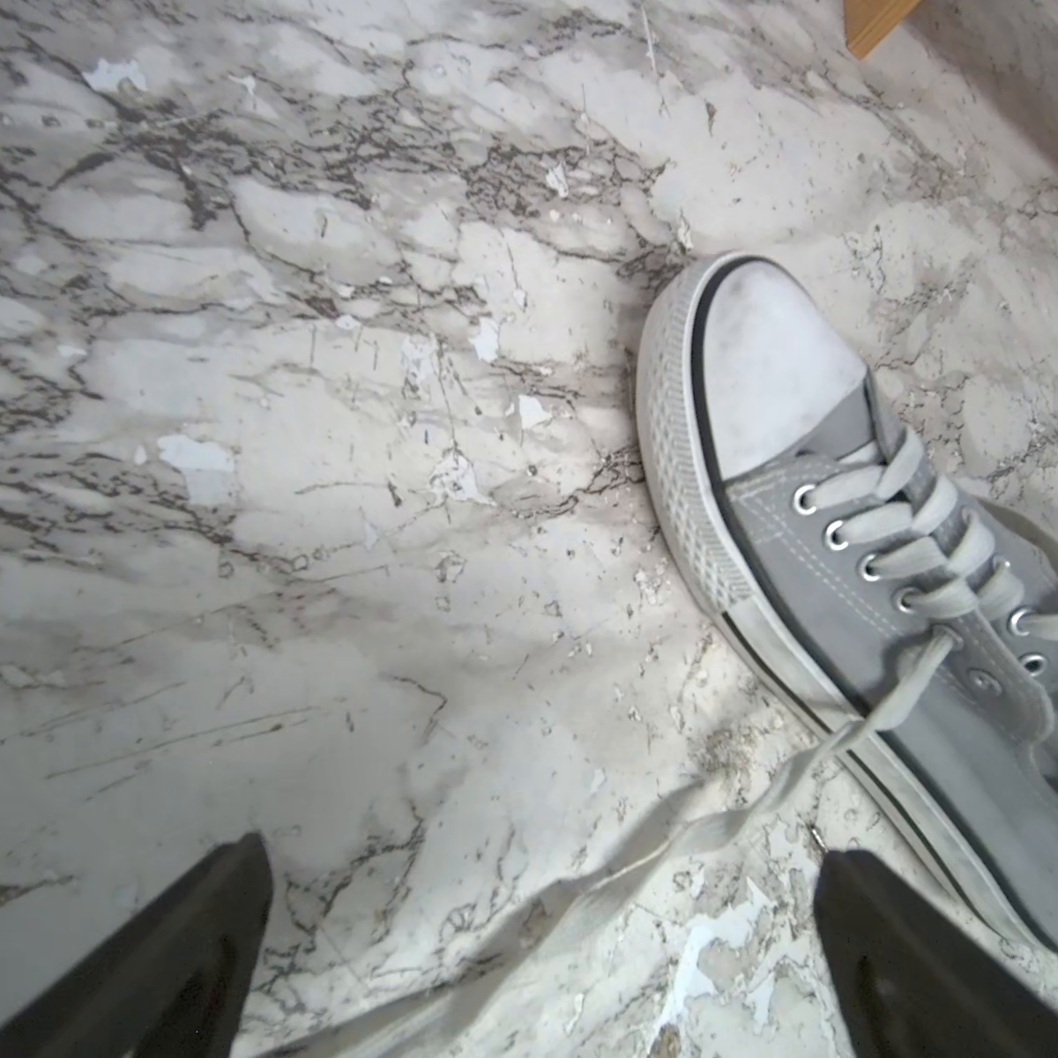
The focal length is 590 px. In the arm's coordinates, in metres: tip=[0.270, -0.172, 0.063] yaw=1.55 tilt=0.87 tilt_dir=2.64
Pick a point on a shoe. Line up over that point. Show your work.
Shoe: pixel (786, 550)
Spot straight below the gripper: (433, 826)
Offset right in the image ~ 0.090 m
Offset up in the image ~ 0.065 m
Image right, in the arm's axes = (cos(yaw), sin(yaw)) = (cos(1.55), sin(1.55)) = (0.021, 1.000)
Image up, in the arm's axes = (-sin(yaw), cos(yaw)) = (-1.000, 0.021)
Move = offset right * image right + offset up * image up = 0.090 * (0.021, 1.000) + 0.065 * (-1.000, 0.021) = (-0.063, 0.091) m
New position = tip + move = (0.270, -0.172) + (-0.063, 0.091) = (0.207, -0.081) m
Length of the move = sqrt((-0.063)**2 + 0.091**2) = 0.111 m
Already lined up (within 0.02 m)? 0.111 >= 0.02, so no
